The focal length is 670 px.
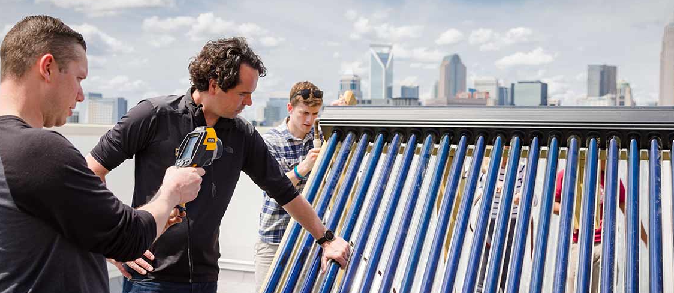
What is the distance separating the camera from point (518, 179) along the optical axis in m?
3.17

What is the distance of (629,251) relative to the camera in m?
1.63

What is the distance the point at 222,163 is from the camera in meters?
2.38

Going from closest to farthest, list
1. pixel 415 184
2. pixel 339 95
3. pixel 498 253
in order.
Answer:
pixel 498 253 < pixel 415 184 < pixel 339 95

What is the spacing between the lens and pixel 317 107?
392 cm

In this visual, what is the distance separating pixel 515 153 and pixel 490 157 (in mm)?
76

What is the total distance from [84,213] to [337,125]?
42.4 inches

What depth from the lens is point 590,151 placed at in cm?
195

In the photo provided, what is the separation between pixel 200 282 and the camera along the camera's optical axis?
2.35 metres

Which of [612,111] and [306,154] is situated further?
[306,154]

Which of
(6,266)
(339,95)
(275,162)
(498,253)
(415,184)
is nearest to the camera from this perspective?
(6,266)

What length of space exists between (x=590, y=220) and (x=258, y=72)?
4.11 ft

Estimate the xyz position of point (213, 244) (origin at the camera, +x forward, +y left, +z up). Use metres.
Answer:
(2.40, 0.44, -0.35)

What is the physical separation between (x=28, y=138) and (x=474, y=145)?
1.36 m

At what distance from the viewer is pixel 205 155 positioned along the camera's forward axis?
1.82m

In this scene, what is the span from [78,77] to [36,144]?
0.25m

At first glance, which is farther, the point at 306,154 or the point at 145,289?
the point at 306,154

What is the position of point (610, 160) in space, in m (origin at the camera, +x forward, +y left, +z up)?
(1.91, -0.79, -0.04)

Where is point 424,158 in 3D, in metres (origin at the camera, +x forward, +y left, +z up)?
(2.14, -0.28, -0.04)

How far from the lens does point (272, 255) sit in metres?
3.67

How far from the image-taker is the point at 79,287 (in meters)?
1.55

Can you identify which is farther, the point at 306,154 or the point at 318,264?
the point at 306,154

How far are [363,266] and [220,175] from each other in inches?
24.6
